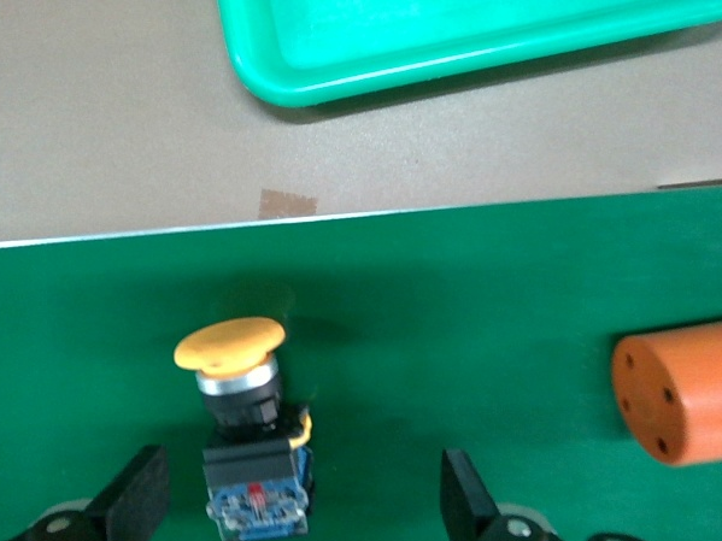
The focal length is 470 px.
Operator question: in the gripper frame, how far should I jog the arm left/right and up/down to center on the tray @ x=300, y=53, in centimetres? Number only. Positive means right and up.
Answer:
(-0.7, 16.8)
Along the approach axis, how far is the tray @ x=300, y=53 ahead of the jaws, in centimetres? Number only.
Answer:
8.5
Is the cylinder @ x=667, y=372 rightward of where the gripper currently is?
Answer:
yes
